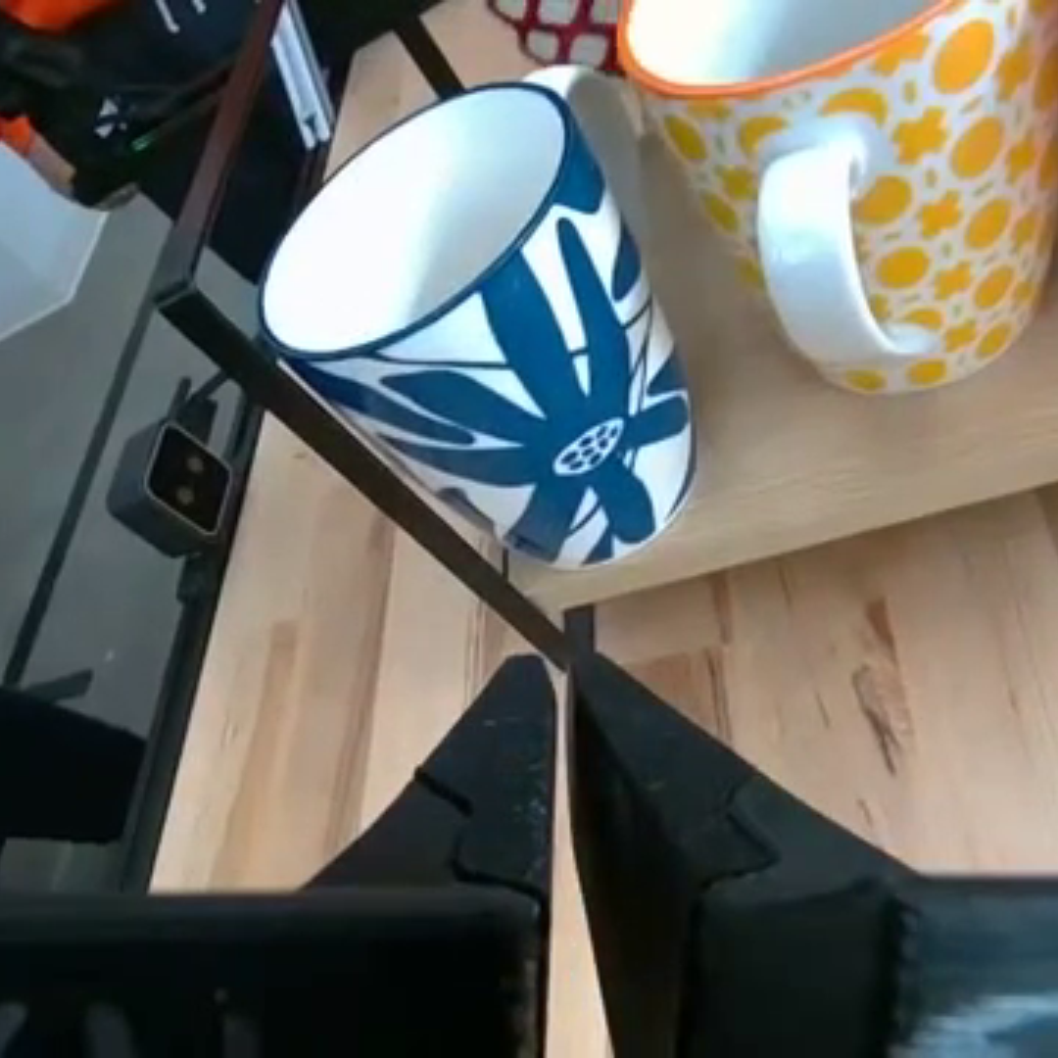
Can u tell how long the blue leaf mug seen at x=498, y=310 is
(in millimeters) 117 millimeters
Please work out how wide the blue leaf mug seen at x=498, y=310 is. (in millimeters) 82 millimeters
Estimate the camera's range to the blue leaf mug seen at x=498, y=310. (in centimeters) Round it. 19 centimeters
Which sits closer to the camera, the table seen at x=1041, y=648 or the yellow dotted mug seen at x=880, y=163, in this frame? The yellow dotted mug
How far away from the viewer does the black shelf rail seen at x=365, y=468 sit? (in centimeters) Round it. 23 centimeters
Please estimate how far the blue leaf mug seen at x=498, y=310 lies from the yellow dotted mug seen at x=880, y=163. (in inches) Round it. 3 inches
